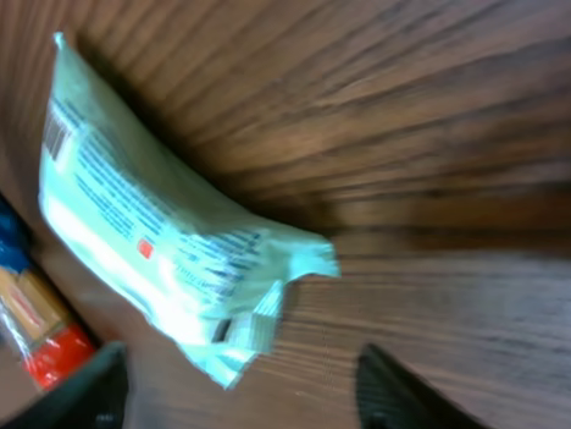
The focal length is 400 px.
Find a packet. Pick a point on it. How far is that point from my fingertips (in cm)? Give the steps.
Where the fingertips would meet: pixel (239, 364), depth: about 9.5 cm
Packet: pixel (201, 262), depth: about 11.1 cm
Forward = object depth - fingertip depth = 11.1 - 9.5 = 1.6 cm
Right of the fingertips: about -1.1 cm
Down from the fingertips: about -2.3 cm
Distance = sqrt(forward^2 + right^2 + down^2) = sqrt(1.6^2 + (-1.1)^2 + (-2.3)^2) = 3.0 cm
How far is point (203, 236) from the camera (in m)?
0.110
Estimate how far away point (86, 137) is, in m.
0.124
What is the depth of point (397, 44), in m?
0.083
